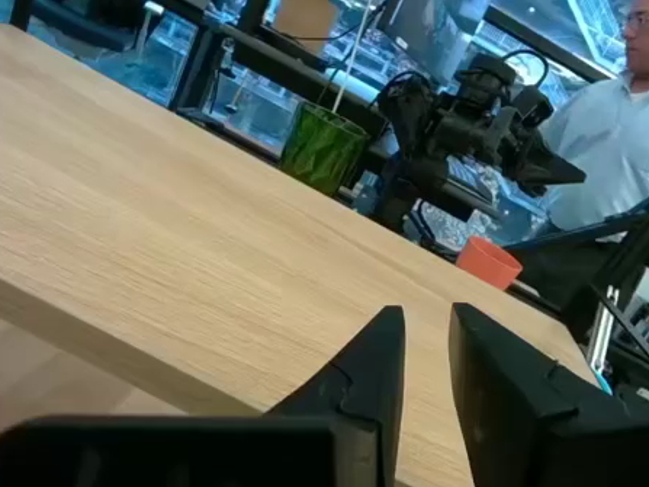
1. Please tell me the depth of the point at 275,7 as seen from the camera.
Around 123.1 cm
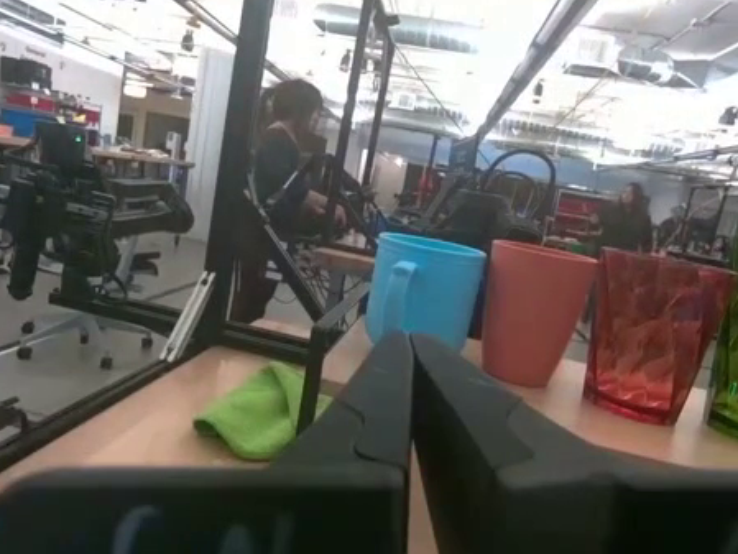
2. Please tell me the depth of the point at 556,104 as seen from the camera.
Around 488.7 cm
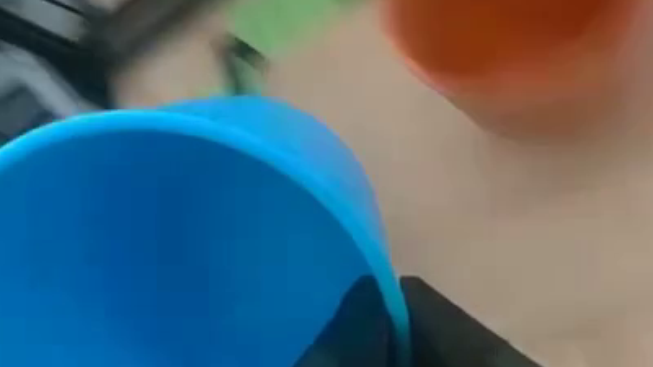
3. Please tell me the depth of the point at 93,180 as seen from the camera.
Around 11.5 cm
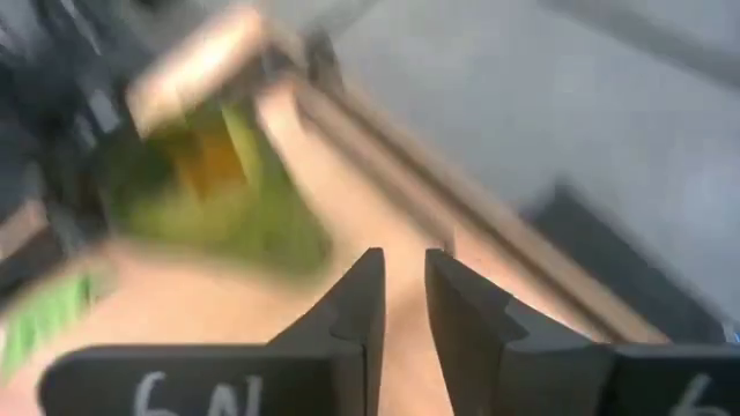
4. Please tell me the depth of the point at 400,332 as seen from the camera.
Around 40.3 cm
